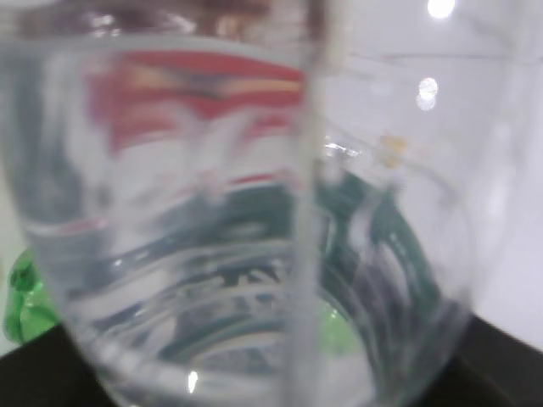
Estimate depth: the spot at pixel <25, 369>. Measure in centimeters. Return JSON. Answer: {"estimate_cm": 6.4}
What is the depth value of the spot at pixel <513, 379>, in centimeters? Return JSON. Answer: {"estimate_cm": 5.9}
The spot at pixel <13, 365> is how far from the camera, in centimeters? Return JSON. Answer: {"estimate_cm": 6.5}
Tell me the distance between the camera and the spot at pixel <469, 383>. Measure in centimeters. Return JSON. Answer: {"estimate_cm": 6.0}
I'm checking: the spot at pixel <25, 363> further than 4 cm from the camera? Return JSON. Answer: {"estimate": true}
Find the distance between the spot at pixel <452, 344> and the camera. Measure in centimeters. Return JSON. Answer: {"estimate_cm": 7.1}
